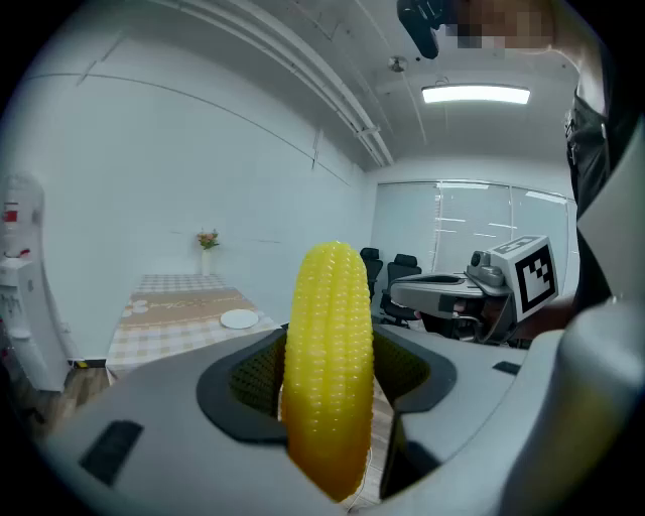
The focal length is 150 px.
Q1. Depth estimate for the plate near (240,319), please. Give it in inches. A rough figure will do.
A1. About 21 in

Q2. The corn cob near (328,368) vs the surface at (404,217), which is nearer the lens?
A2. The corn cob near (328,368)

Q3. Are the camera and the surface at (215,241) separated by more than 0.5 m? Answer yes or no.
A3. Yes

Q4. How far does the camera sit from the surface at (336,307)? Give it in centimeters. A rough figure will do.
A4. About 9 cm

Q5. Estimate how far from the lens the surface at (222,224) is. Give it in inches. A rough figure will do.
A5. About 42 in

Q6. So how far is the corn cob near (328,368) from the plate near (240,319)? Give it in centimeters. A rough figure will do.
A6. About 61 cm

